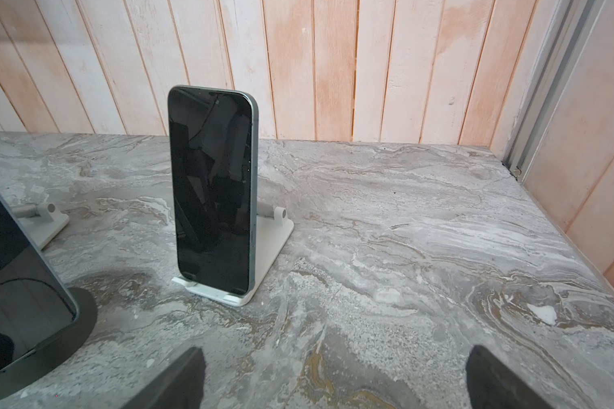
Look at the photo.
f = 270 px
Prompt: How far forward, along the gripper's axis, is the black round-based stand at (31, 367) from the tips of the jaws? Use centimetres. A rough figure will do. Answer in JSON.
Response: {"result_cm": 7}

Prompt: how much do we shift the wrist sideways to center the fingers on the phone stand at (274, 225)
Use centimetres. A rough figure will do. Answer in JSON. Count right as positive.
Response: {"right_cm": -6}

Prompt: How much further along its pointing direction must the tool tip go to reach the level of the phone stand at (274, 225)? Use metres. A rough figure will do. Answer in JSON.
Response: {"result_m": 0.20}

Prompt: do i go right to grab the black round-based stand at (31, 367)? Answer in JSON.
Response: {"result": false}

